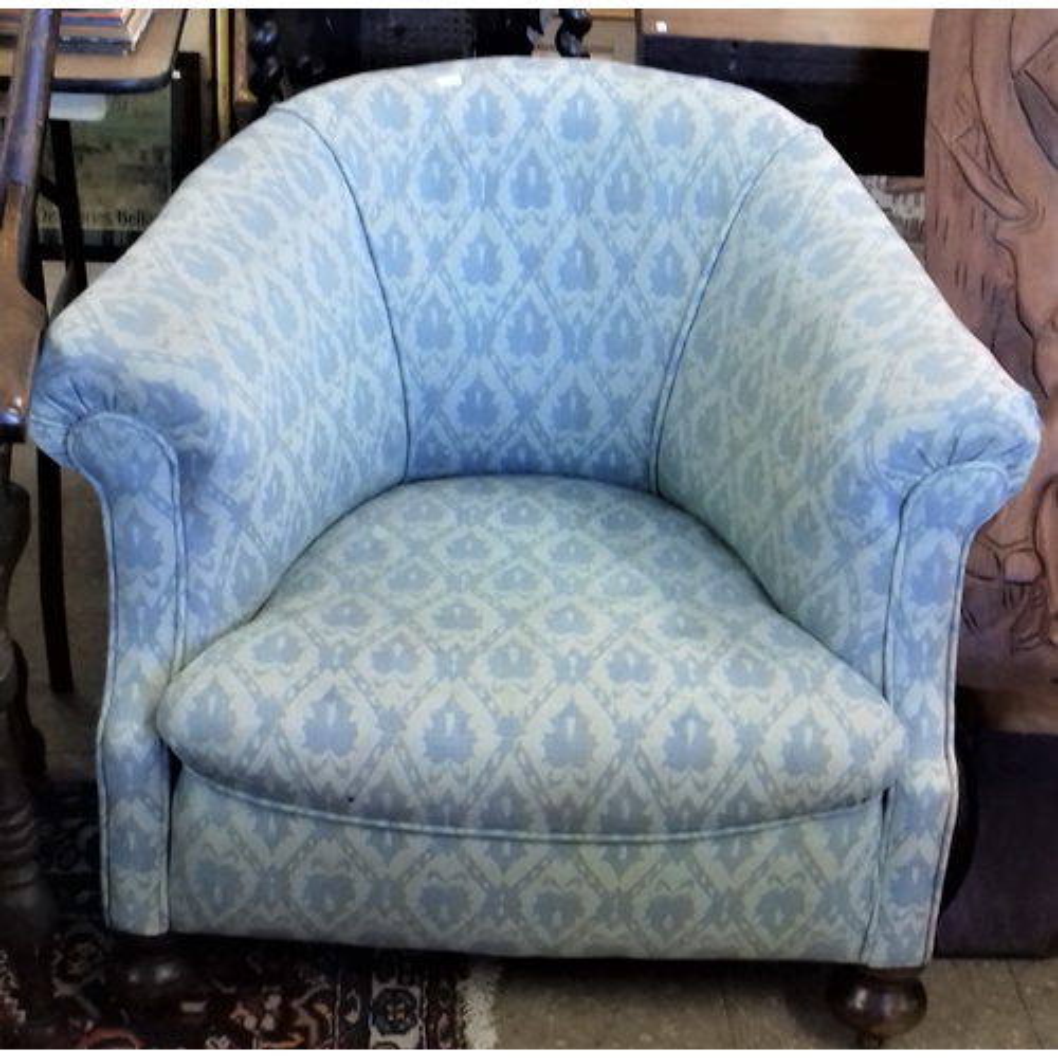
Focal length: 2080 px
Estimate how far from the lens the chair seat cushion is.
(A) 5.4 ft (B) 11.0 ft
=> (A)
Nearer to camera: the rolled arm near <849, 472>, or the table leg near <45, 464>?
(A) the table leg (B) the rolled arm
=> (B)
